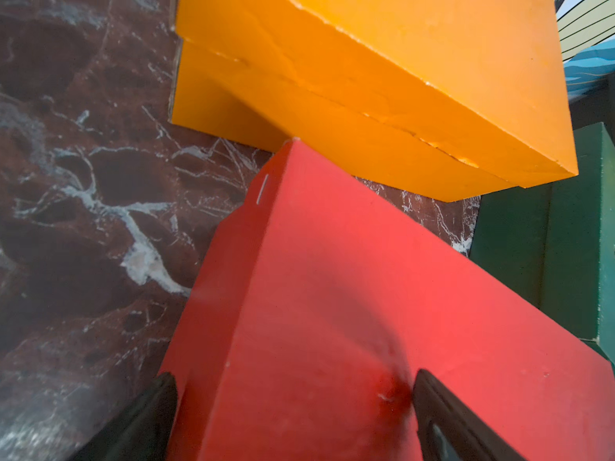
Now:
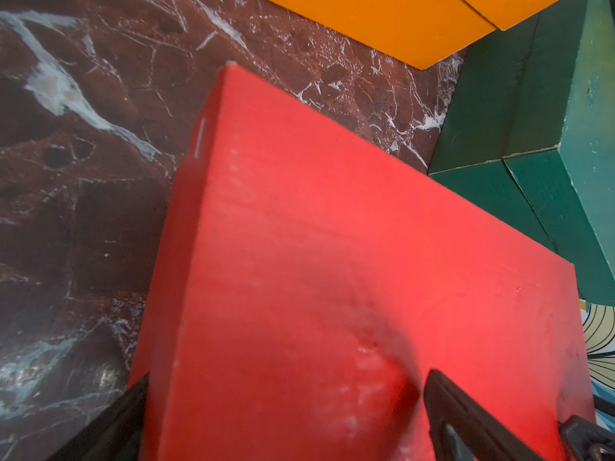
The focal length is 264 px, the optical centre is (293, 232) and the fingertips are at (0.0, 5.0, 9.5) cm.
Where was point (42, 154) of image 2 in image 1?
[123, 320]
